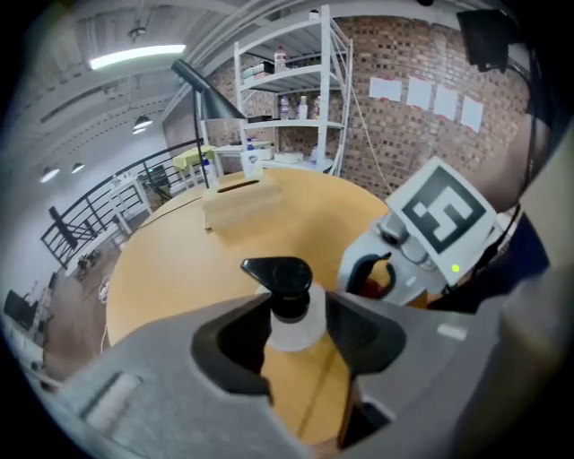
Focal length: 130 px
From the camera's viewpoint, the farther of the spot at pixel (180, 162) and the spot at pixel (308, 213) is the spot at pixel (180, 162).
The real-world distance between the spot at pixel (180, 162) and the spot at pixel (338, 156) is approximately 2.42 m.
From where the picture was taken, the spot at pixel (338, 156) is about 1.33 m away.
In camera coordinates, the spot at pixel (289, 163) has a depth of 1.31 m.
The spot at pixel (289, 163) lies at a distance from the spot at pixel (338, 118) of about 0.75 m.
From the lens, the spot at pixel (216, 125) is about 2.28 m away.
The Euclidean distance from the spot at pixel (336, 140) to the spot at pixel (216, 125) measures 2.67 m.
